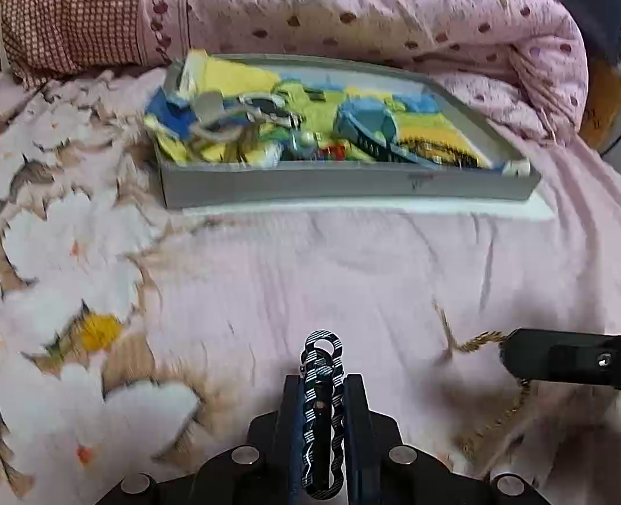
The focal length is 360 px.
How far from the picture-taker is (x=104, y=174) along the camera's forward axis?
0.238 m

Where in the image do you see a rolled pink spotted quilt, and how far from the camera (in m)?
(345,2), 0.358 m

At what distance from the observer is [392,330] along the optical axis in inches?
7.11

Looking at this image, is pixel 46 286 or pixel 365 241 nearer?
pixel 46 286

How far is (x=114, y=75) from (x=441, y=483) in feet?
1.797

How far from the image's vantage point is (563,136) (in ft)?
1.540

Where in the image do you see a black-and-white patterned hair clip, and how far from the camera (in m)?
(322, 404), 0.107 m

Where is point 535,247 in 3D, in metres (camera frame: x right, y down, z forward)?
(0.199, -0.010, 0.272)

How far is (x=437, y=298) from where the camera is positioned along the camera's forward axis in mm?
206

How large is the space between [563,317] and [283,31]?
17.30 inches

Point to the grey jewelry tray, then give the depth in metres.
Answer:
(345,187), 0.251 metres

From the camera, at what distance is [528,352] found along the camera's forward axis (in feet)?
0.352

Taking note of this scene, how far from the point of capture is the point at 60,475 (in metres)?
0.093

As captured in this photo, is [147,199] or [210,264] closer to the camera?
[210,264]

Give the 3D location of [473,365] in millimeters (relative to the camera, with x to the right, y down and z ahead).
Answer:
(88, 59, 172)

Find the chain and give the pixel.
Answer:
(495,421)

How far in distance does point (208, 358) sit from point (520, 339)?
128 millimetres

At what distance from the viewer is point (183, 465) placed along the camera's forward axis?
109 millimetres

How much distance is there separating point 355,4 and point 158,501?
480mm

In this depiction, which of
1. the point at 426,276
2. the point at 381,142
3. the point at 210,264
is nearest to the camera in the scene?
the point at 210,264

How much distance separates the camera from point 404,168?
0.821 ft
